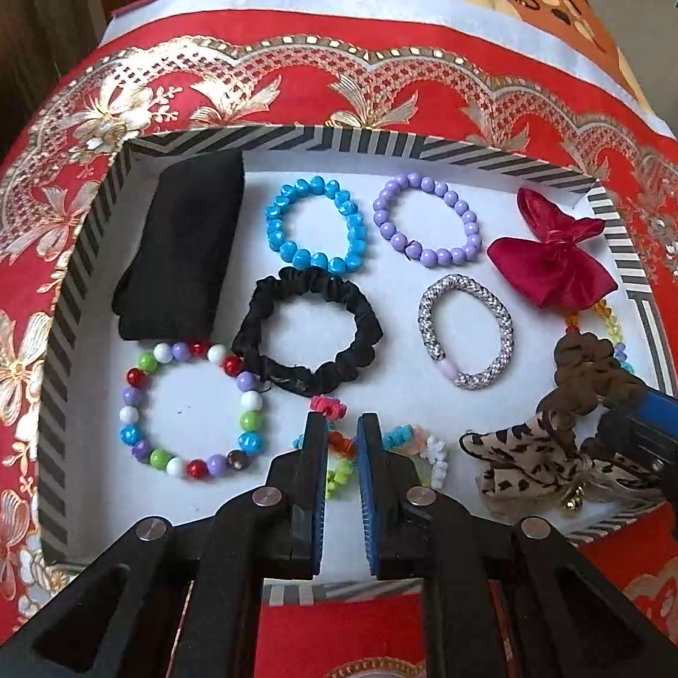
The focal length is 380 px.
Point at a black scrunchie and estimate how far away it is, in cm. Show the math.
Position in the image: (298, 379)
Edge pixels: (250, 307), (373, 357)
Size in pixels = √((373 − 250)² + (357 − 307)²) = 133 px
Physical size ≈ 6.1 cm
Distance = focal length × physical size ÷ size in pixels = 380 × 6.1 ÷ 133 = 17.4 cm
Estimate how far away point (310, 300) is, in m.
0.184
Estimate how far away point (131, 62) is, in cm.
22.2
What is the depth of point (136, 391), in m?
0.152
